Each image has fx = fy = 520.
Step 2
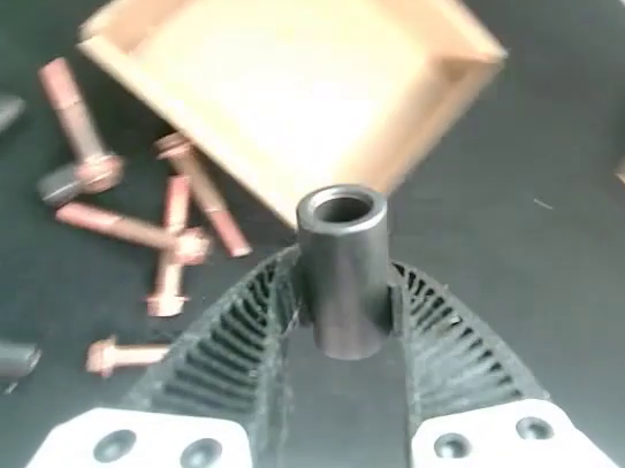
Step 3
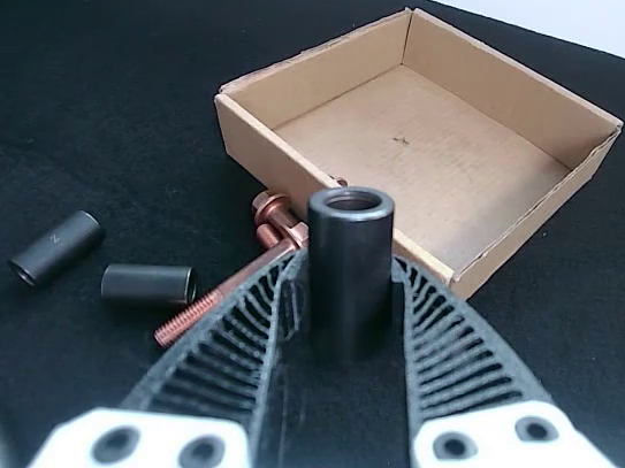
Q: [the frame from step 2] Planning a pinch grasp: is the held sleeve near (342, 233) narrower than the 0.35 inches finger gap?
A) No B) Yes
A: A) No
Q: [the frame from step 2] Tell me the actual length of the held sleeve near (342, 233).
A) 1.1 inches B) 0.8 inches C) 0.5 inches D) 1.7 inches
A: D) 1.7 inches
